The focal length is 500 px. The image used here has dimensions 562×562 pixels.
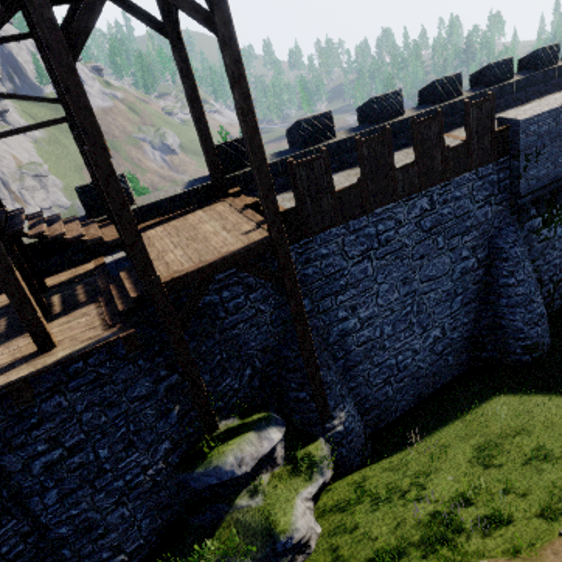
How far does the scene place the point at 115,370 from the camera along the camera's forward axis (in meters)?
11.6

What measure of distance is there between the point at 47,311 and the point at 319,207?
6965 mm

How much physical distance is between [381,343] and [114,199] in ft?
31.8

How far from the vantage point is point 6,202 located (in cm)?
8502

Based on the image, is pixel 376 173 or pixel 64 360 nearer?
pixel 64 360

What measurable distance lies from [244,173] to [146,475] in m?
8.91

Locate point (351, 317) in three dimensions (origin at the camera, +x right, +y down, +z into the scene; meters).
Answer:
(2.26, 1.10, 15.22)

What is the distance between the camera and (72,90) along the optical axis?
902 centimetres

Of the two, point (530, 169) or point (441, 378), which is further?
point (441, 378)

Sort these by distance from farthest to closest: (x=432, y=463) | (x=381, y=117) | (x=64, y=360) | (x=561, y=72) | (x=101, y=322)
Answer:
(x=561, y=72) → (x=381, y=117) → (x=432, y=463) → (x=101, y=322) → (x=64, y=360)

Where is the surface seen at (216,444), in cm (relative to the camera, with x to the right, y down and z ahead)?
(-149, 402, 1277)

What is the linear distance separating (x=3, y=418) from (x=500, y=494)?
11.0 meters

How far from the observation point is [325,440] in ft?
48.6

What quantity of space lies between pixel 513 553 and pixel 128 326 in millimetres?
9920

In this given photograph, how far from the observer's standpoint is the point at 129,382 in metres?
11.8

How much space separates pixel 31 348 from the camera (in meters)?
11.3

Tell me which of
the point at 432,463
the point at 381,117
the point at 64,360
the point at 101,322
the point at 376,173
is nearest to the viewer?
the point at 64,360

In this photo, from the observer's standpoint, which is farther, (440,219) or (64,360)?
(440,219)

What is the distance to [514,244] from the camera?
16432mm

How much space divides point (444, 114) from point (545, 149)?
13.9 ft

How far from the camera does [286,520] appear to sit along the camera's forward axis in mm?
12460

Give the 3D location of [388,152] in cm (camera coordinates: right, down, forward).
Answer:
(307, -360, 1349)

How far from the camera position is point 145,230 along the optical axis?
14175 mm
